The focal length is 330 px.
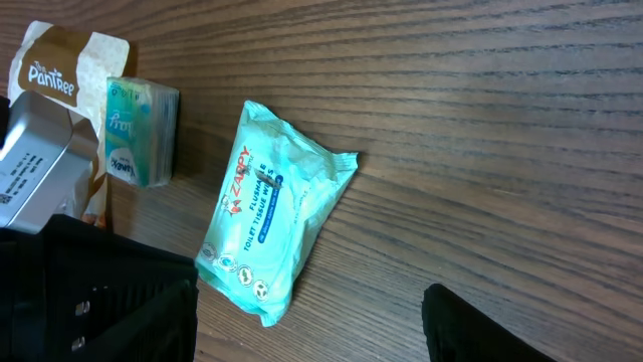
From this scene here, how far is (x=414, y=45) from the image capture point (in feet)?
0.537

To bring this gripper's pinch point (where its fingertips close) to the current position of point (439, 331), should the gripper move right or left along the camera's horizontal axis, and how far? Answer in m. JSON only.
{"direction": "right", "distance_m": 0.031}

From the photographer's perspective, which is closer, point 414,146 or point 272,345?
point 414,146

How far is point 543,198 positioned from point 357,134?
0.095 meters

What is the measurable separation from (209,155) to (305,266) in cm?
10.6

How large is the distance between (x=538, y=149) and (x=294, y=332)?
0.185 meters

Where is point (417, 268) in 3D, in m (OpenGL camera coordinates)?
(0.055, -0.050, -0.180)

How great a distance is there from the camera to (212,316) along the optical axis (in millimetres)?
262

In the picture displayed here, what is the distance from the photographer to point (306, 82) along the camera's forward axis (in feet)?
0.636

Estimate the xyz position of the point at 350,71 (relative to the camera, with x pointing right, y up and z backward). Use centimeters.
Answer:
(1.7, 6.0, -18.1)

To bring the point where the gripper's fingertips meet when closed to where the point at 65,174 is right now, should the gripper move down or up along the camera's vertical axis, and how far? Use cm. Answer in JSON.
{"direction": "up", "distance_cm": 3.7}

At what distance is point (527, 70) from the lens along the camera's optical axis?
14.4cm

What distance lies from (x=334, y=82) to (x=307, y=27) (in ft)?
0.120

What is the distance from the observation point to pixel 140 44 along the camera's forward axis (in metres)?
0.254

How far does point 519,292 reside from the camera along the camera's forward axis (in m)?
0.158

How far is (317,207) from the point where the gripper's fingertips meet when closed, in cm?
8.4

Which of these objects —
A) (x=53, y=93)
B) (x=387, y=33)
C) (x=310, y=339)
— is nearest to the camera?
(x=387, y=33)

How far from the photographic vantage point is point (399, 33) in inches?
6.54

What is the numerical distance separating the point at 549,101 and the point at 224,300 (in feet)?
0.802

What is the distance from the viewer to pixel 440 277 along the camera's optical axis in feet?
0.573

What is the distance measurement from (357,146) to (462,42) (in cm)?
7.3

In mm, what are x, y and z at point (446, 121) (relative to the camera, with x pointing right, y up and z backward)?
(64, 29, -162)

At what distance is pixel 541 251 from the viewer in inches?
5.98

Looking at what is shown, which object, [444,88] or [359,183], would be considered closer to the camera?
[444,88]

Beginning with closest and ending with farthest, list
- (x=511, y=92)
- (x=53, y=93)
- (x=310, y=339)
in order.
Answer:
1. (x=511, y=92)
2. (x=310, y=339)
3. (x=53, y=93)

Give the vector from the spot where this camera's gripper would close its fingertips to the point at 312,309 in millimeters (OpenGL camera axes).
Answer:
(-4, -51, -121)

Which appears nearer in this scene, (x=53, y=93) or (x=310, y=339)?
(x=310, y=339)
